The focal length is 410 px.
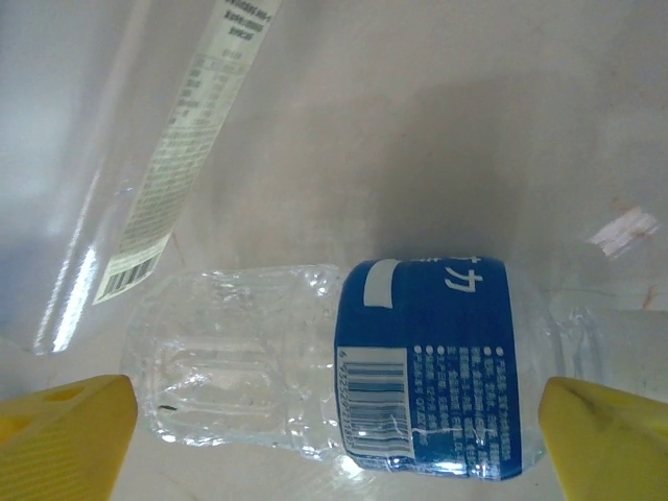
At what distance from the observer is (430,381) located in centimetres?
9.5

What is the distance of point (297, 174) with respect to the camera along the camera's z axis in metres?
0.154

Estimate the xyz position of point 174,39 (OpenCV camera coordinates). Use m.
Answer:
(-0.058, -0.078, 0.150)

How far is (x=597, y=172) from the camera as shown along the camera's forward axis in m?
0.127

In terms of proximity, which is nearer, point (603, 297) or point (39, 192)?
point (603, 297)

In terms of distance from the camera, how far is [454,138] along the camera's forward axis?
13.5cm

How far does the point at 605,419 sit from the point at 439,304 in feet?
0.129

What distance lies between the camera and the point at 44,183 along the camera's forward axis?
0.617ft

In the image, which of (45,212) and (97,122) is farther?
(45,212)

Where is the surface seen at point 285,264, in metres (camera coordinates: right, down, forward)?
(-0.019, 0.006, 0.167)

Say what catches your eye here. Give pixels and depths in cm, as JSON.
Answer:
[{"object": "blue label", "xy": [418, 376], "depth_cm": 9.5}]

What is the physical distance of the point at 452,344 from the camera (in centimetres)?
9.5

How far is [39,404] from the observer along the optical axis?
2.97 inches

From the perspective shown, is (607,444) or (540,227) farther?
(540,227)

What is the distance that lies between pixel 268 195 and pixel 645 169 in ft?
0.410

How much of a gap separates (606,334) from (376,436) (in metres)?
0.090

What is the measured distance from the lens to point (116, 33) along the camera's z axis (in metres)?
0.156

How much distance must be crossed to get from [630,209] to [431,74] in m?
0.076
